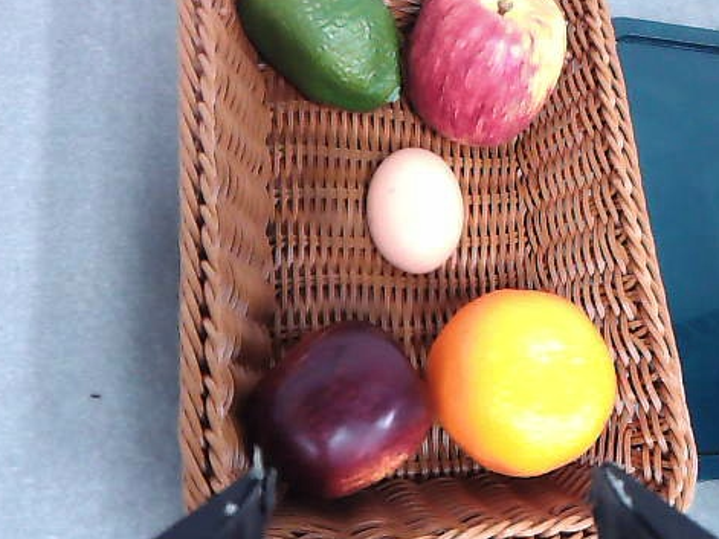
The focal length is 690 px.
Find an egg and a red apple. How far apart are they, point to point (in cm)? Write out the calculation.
Egg: at (415, 211), depth ≈ 29.9 cm
Red apple: at (484, 52), depth ≈ 29.5 cm
Gap across the image ≈ 7.3 cm
Depth gap = 29.9 − 29.5 = 0.4 cm
Straight-line distance = √(gap across the image² + depth gap²) = √(7.3² + 0.4²) = 7.3 cm
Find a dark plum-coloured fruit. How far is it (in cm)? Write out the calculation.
Pixel: (338, 411)
Edge pixels: (270, 465), (406, 358)
Span in the image = √((406 − 270)² + (465 − 358)²) = 173 px
Actual span ≈ 6.2 cm
Distance from the camera = focal length × actual span / span in the image = 690 × 6.2 / 173 = 24.7 cm
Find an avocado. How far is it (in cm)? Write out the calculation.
Pixel: (319, 28)
Edge pixels: (248, 33), (399, 33)
Span in the image = 399 − 248 = 151 px
Actual span ≈ 6.8 cm
Distance from the camera = focal length × actual span / span in the image = 690 × 6.8 / 151 = 31.1 cm
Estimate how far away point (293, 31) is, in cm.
29.8
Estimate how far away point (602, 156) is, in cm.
32.5
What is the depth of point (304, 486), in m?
0.250
